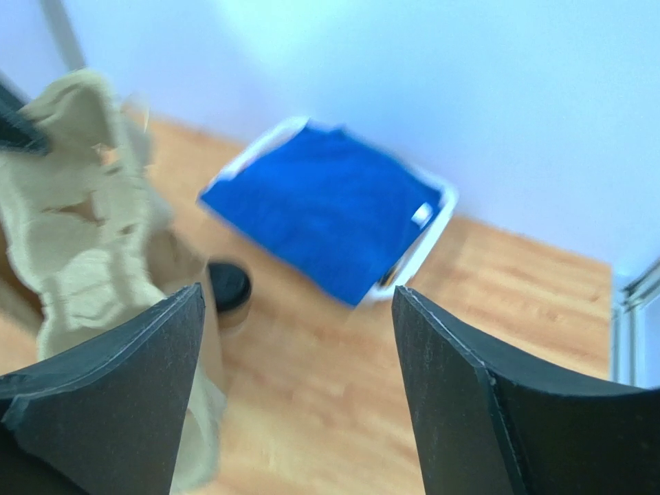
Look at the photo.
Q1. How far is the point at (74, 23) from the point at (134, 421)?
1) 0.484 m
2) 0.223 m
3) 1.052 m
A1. 3

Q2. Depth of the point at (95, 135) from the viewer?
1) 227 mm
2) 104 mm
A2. 1

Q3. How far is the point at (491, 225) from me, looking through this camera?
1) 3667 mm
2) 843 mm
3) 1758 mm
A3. 2

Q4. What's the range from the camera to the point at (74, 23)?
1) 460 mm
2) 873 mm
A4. 2

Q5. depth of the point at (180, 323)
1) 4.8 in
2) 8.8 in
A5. 1

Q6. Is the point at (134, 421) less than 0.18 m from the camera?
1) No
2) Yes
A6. 2

